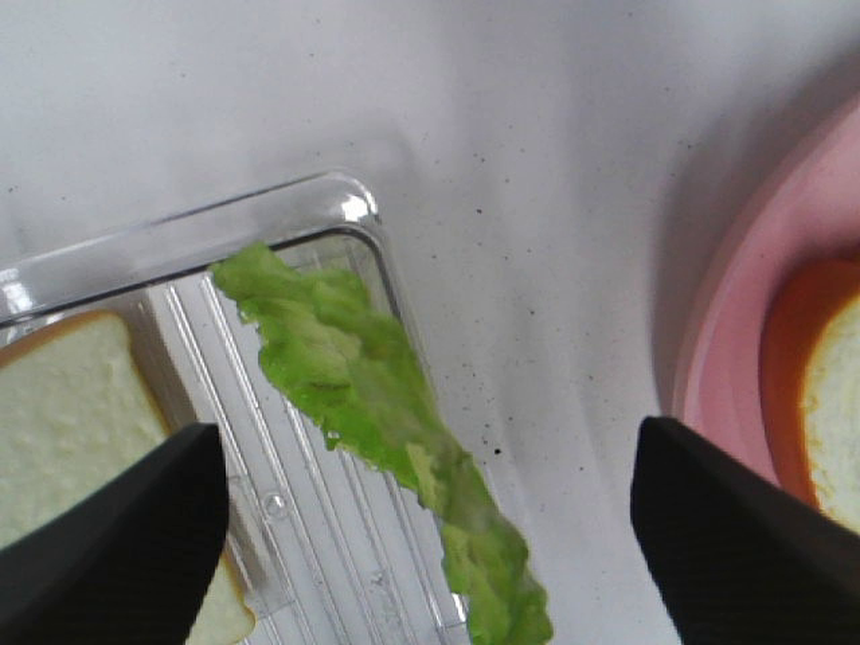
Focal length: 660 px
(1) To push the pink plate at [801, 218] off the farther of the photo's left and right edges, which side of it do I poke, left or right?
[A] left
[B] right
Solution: B
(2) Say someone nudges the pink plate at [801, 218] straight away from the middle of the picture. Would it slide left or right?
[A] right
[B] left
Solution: A
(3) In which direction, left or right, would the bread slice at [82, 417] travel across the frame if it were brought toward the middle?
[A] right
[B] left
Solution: A
